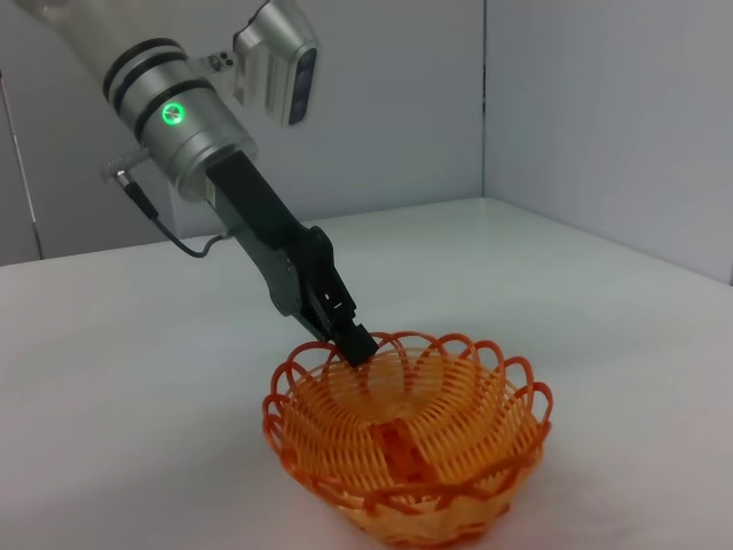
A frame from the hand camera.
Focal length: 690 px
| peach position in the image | no peach in this image |
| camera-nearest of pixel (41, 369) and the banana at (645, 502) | no banana visible |
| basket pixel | (414, 435) |
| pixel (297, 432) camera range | 13.4 inches |
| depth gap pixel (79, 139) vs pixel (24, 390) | 24.1 inches |
